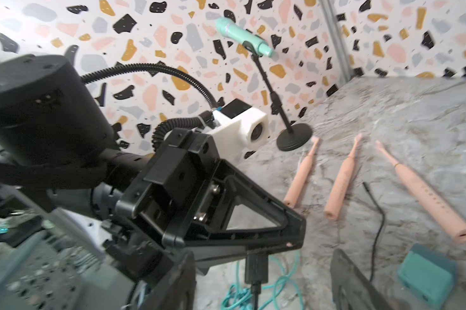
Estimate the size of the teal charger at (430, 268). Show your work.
Real size ≈ 5.1 cm
Edge pixels: (415, 296), (440, 253)
Size in the image = sqrt((440 - 415)^2 + (296 - 253)^2) = 50 px
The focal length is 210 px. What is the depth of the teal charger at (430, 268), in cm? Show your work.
Distance from the camera = focal length * real size / size in the image = 210 * 5.1 / 50 = 21.4 cm
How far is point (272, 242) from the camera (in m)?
0.134
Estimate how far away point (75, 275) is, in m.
0.561
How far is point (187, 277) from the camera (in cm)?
8.5
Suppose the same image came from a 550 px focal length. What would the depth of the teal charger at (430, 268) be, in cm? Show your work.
Distance from the camera = focal length * real size / size in the image = 550 * 5.1 / 50 = 56.1 cm
